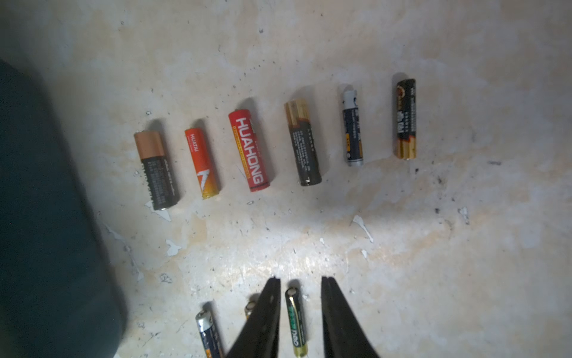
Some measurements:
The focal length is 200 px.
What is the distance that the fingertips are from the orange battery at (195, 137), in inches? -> 4.1
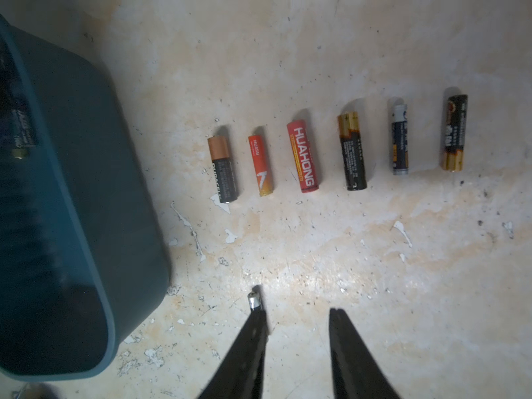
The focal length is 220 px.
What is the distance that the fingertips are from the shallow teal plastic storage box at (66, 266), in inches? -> 11.0
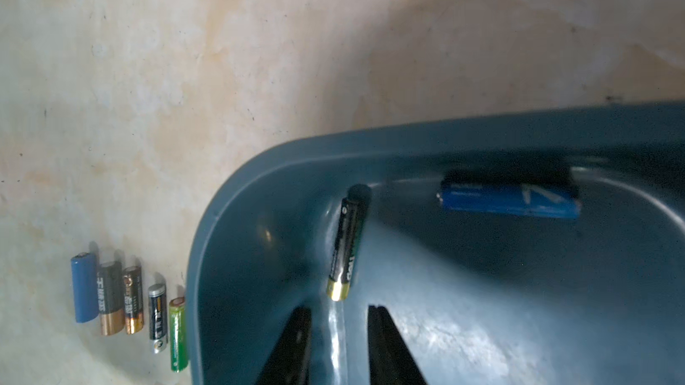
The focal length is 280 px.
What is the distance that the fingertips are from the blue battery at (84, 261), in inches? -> 8.5
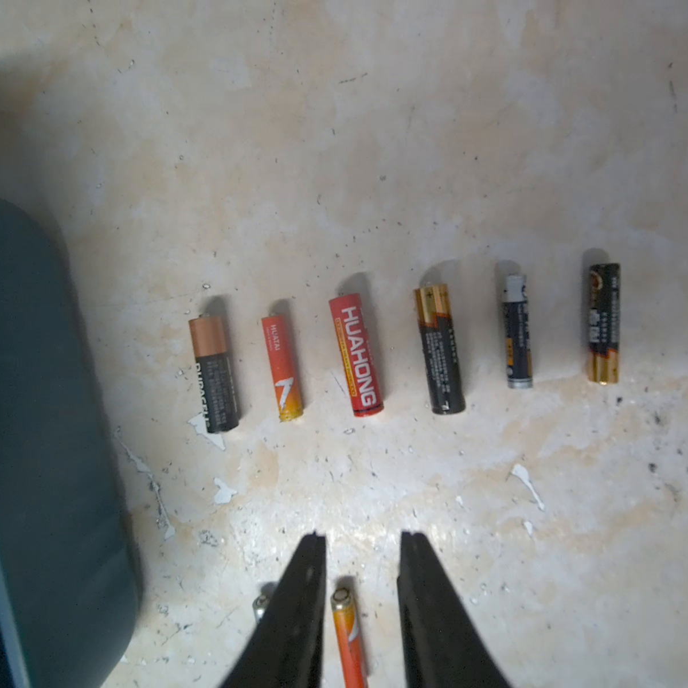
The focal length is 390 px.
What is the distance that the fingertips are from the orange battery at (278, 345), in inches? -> 3.6
